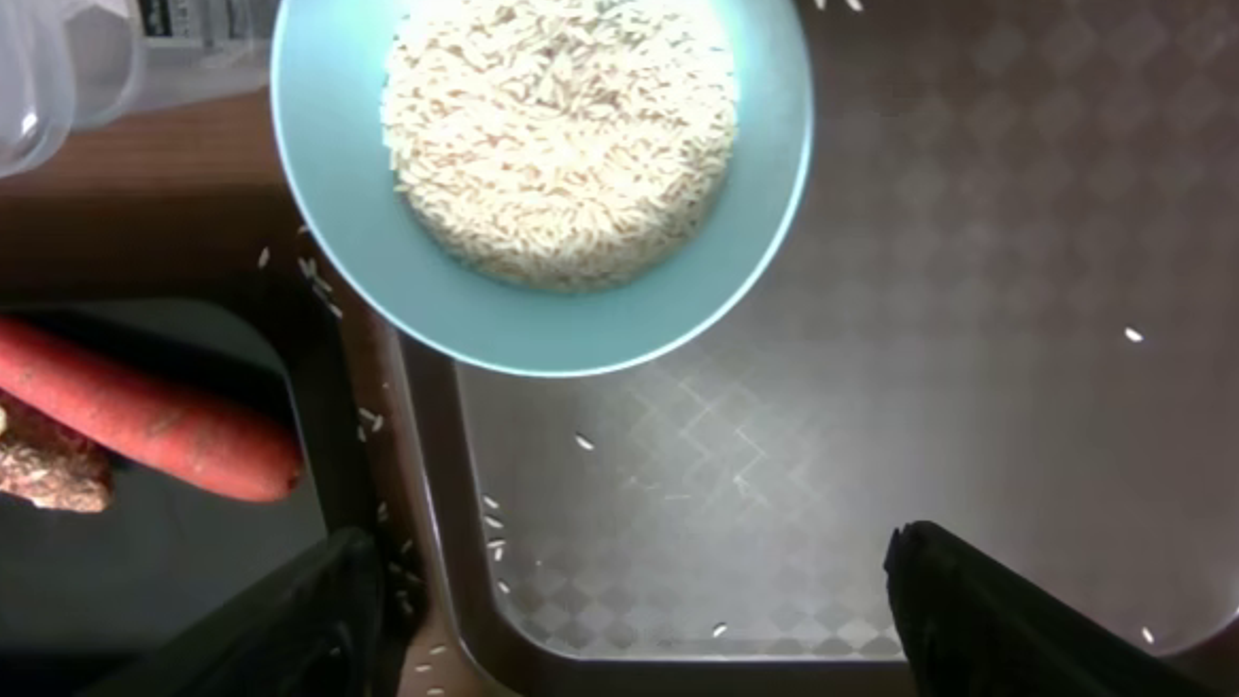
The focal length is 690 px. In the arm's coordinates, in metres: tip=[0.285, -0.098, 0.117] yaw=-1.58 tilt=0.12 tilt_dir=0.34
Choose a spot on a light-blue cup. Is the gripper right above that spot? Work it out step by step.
Light-blue cup: at (525, 332)
Spot straight below the gripper: (646, 345)
Gap right in the image ~ -0.033 m
Gap up in the image ~ -0.002 m
Image right, in the arm's axes = (cos(yaw), sin(yaw)) = (cos(-1.58), sin(-1.58)) = (-0.009, -1.000)
Image up, in the arm's axes = (-sin(yaw), cos(yaw)) = (1.000, -0.009)
Move = gap right * image right + gap up * image up = -0.033 * (-0.009, -1.000) + (-0.002) * (1.000, -0.009) = (-0.002, 0.033) m
Goal = tip + move = (0.285, -0.098) + (-0.002, 0.033) = (0.283, -0.065) m
Distance to move = sqrt((-0.002)**2 + 0.033**2) = 0.033 m
Lined up (within 0.02 m)? 0.033 >= 0.02, so no
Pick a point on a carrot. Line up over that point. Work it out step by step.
Carrot: at (166, 423)
Spot straight below the gripper: (646, 345)
Gap right in the image ~ -0.150 m
Gap up in the image ~ -0.041 m
Image right, in the arm's axes = (cos(yaw), sin(yaw)) = (cos(-1.58), sin(-1.58)) = (-0.009, -1.000)
Image up, in the arm's axes = (-sin(yaw), cos(yaw)) = (1.000, -0.009)
Move = gap right * image right + gap up * image up = -0.150 * (-0.009, -1.000) + (-0.041) * (1.000, -0.009) = (-0.040, 0.150) m
Goal = tip + move = (0.285, -0.098) + (-0.040, 0.150) = (0.245, 0.052) m
Distance to move = sqrt((-0.040)**2 + 0.150**2) = 0.155 m
Lined up before moving (within 0.02 m)? 0.155 >= 0.02, so no
